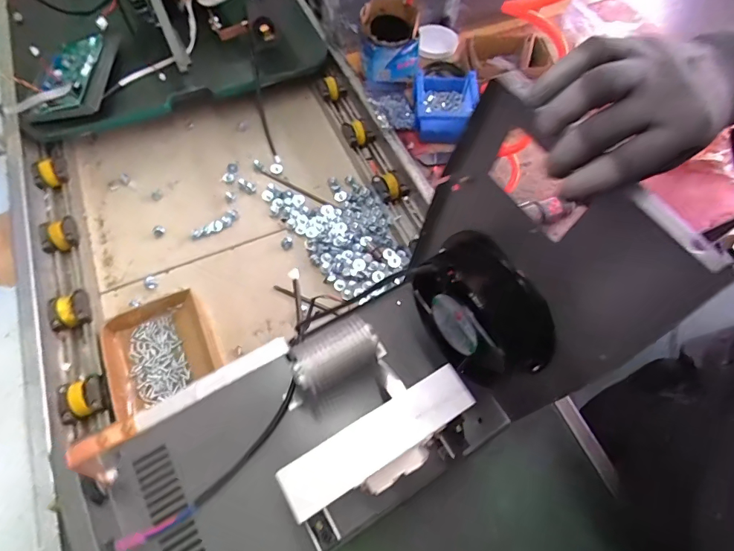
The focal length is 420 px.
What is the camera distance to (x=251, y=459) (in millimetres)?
505

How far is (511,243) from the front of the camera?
0.487 metres

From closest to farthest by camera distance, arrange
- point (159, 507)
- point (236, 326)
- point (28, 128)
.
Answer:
point (159, 507)
point (236, 326)
point (28, 128)

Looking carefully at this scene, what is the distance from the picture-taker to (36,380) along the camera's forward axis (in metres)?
0.562

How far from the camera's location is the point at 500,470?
1.676 ft

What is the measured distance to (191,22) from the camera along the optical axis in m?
0.871

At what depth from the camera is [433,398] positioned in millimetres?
408

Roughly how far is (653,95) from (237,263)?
648mm

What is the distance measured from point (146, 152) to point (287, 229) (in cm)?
36.7

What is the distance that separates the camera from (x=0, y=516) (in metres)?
0.492

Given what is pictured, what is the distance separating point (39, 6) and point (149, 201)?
514 millimetres

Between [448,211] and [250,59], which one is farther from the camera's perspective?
[250,59]

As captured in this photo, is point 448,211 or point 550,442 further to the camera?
point 550,442

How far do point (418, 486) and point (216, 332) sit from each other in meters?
0.382

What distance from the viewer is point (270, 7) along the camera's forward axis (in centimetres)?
83.3

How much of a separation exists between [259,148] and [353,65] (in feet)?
0.896

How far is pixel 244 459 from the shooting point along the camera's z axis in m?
0.502

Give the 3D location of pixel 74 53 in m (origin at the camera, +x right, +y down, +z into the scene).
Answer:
(-0.567, -0.431, 0.808)

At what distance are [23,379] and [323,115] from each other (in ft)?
2.274

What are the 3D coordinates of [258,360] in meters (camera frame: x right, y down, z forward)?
(-0.112, 0.088, 0.433)

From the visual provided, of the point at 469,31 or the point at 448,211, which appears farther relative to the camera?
the point at 469,31

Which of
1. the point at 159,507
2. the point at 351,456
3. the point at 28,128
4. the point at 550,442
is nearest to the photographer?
the point at 351,456

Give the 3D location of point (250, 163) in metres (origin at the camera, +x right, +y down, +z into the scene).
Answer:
(-0.236, -0.227, 0.850)
